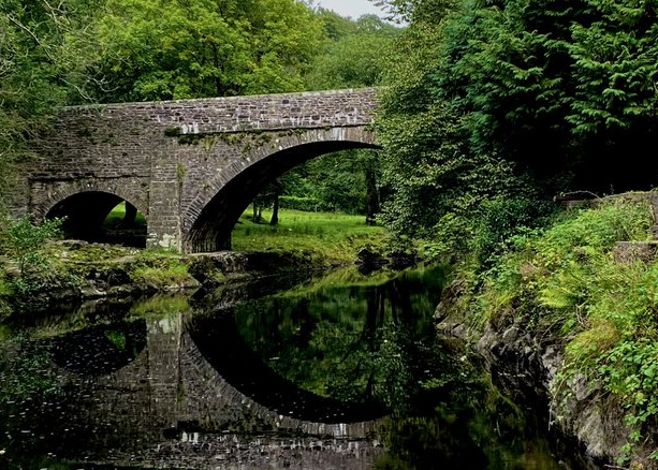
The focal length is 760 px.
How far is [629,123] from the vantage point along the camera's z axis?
425 inches

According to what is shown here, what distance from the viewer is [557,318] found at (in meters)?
8.67

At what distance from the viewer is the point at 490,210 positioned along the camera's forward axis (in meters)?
13.2

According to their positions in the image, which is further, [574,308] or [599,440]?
[574,308]

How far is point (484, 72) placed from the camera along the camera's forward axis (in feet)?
41.3

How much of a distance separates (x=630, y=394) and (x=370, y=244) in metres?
28.5

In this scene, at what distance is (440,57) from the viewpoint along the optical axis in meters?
15.8

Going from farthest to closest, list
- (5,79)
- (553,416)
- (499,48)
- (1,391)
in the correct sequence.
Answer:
(5,79) → (499,48) → (1,391) → (553,416)

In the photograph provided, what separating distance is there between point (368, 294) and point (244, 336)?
7793mm

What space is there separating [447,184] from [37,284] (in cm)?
1022

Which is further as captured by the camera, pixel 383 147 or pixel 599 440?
pixel 383 147

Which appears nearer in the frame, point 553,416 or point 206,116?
point 553,416

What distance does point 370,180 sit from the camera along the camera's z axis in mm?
35165

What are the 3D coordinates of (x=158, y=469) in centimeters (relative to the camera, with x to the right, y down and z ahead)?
(-153, 212, 694)

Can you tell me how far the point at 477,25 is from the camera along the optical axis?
13.9m

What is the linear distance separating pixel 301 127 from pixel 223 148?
2.62 m

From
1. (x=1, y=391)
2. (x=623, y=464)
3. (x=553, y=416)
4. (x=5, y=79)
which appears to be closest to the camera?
(x=623, y=464)

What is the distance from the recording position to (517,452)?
6790 millimetres

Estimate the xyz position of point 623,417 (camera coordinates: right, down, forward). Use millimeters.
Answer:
(2292, 1424, 5778)

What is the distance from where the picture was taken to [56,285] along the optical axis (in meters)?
19.3

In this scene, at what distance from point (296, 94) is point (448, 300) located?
9188 mm

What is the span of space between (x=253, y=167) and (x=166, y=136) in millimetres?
2976

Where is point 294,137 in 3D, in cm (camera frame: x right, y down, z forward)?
(-99, -287, 2270)
